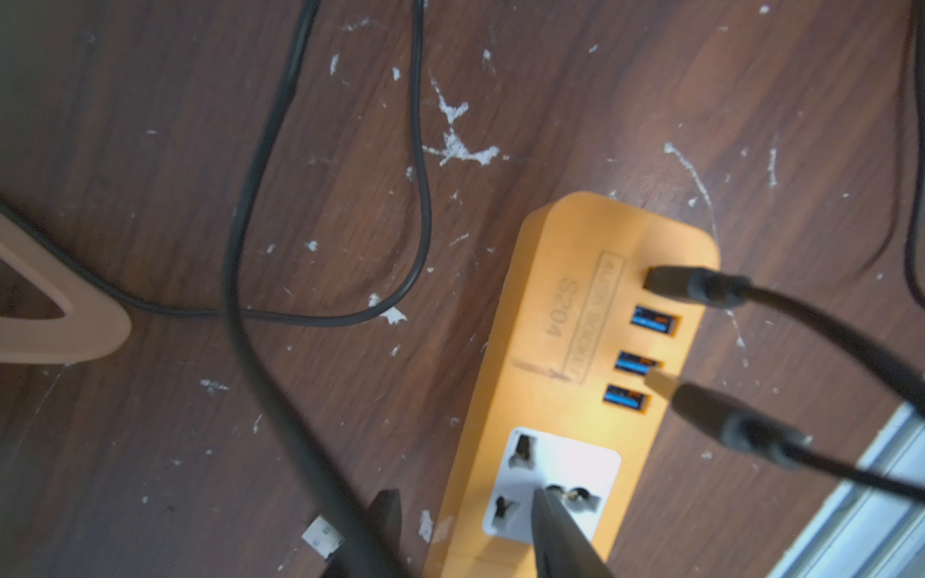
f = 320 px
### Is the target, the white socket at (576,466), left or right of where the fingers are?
Right.

